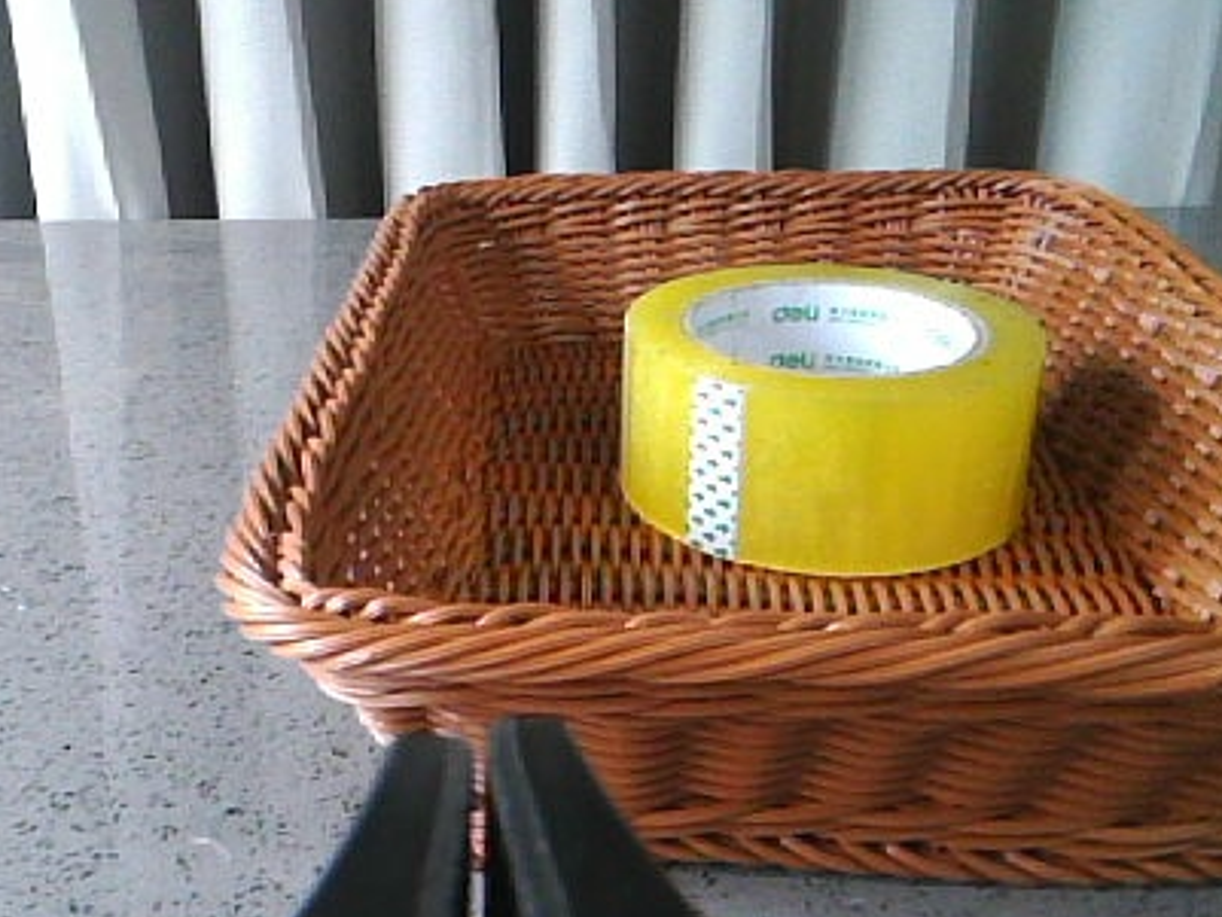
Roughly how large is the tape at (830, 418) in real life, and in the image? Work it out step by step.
Physical size ≈ 10.7 cm
Edges: (622, 410), (1033, 429)
Size in the image = √((1033 − 622)² + (429 − 410)²) = 411 px
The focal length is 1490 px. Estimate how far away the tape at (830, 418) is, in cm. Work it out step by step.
Depth = focal length × physical size ÷ size in the image = 1490 × 10.7 ÷ 411 = 38.8 cm
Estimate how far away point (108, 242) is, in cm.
73.3
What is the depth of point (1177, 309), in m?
0.419
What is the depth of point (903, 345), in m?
0.431
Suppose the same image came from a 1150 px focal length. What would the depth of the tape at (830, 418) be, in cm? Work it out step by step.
Depth = focal length × physical size ÷ size in the image = 1150 × 10.7 ÷ 411 = 29.9 cm
